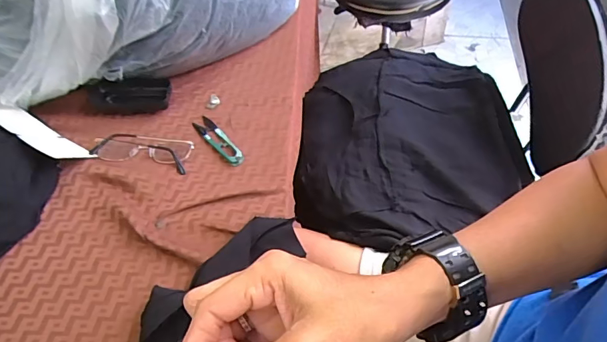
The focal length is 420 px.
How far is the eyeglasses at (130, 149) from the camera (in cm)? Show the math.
Edges: (95, 139), (189, 157)
True size ≈ 12.2 cm
Size in the image = √((189 - 95)² + (157 - 139)²) = 96 px
Distance from the camera = focal length × true size / size in the image = 420 × 12.2 / 96 = 53.4 cm
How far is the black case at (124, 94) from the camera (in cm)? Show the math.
Edges: (88, 98), (170, 94)
True size ≈ 11.7 cm
Size in the image = √((170 - 88)² + (98 - 94)²) = 82 px
Distance from the camera = focal length × true size / size in the image = 420 × 11.7 / 82 = 59.9 cm
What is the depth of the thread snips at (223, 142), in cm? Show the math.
Edges: (194, 122), (237, 166)
True size ≈ 8.0 cm
Size in the image = √((237 - 194)² + (166 - 122)²) = 62 px
Distance from the camera = focal length × true size / size in the image = 420 × 8.0 / 62 = 54.2 cm
